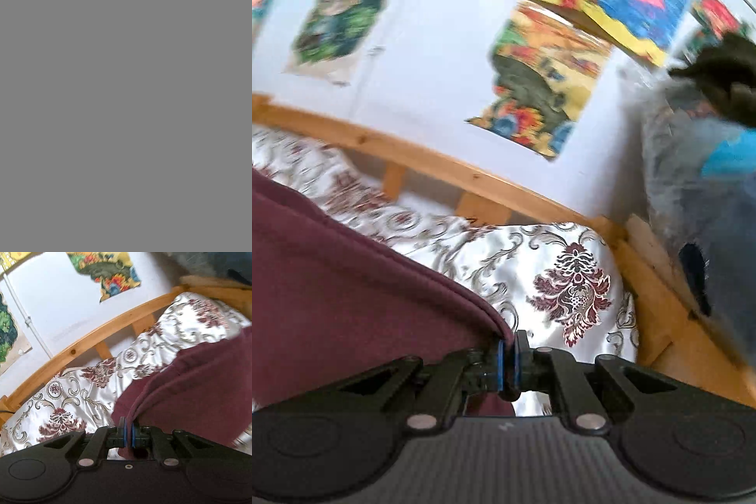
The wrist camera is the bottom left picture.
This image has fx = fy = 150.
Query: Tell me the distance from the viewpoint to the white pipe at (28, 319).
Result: 45.8 cm.
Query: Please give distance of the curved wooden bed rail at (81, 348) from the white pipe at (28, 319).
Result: 26.9 cm.
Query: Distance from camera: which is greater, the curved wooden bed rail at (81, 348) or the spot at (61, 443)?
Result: The curved wooden bed rail at (81, 348).
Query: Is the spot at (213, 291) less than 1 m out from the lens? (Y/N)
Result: Y.
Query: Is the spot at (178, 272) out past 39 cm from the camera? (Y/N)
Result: Y.
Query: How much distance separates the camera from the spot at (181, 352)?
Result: 43.7 cm.
